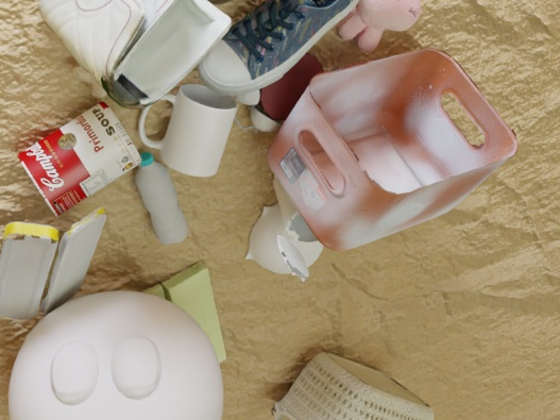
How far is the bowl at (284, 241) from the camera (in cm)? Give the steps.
Opposite edges: (253, 224), (316, 260)
Actual span ≈ 10.3 cm
Span in the image = √((316 - 253)² + (260 - 224)²) = 73 px
Focal length ≈ 980 px
Depth = focal length · actual span / span in the image = 980 · 10.3 / 73 = 138.3 cm
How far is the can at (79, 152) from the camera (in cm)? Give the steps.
Opposite edges: (34, 185), (124, 128)
Actual span ≈ 12.3 cm
Span in the image = √((124 - 34)² + (185 - 128)²) = 107 px
Depth = focal length · actual span / span in the image = 980 · 12.3 / 107 = 112.7 cm
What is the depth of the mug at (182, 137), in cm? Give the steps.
Opposite edges: (140, 113), (226, 143)
Actual span ≈ 11.2 cm
Span in the image = √((226 - 140)² + (143 - 113)²) = 91 px
Depth = focal length · actual span / span in the image = 980 · 11.2 / 91 = 120.6 cm
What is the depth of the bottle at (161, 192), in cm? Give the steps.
Opposite edges: (142, 152), (178, 243)
Actual span ≈ 12.3 cm
Span in the image = √((178 - 142)² + (243 - 152)²) = 98 px
Depth = focal length · actual span / span in the image = 980 · 12.3 / 98 = 123.0 cm
